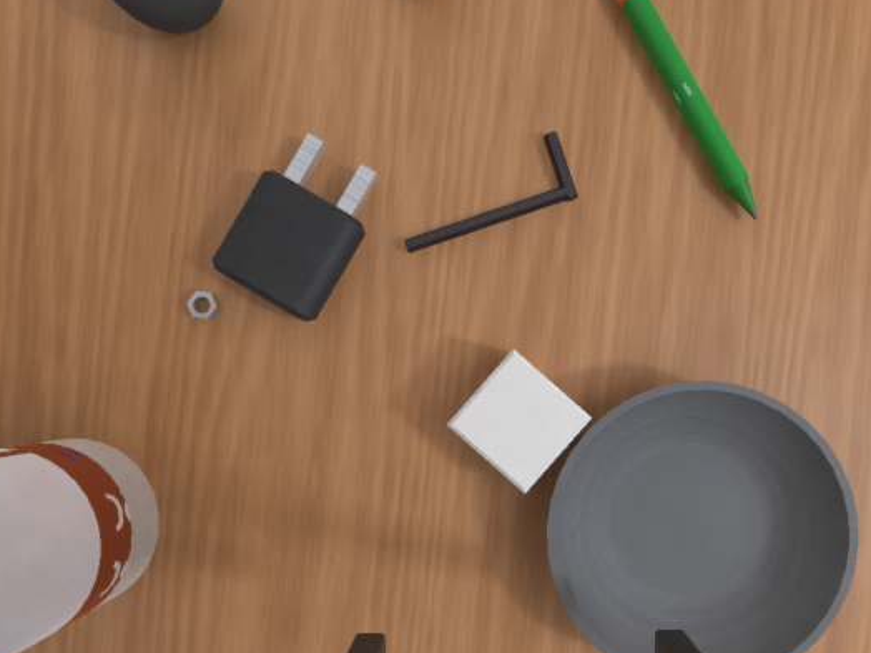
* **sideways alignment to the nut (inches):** 5 left
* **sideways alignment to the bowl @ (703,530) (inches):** 3 right
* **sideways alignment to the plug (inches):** 3 left
